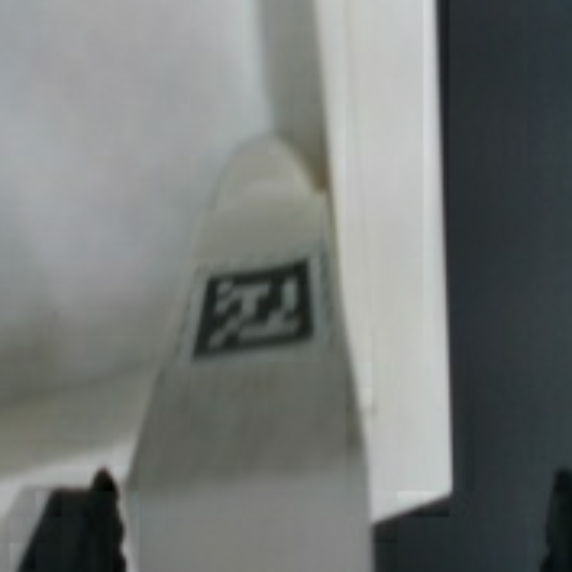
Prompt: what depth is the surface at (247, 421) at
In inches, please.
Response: 2.9 in

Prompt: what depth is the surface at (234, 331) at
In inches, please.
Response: 3.6 in

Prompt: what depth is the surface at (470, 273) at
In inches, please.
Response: 6.6 in

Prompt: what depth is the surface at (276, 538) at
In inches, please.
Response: 2.7 in

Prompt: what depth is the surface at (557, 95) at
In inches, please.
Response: 6.1 in

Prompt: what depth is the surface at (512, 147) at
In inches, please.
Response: 6.3 in

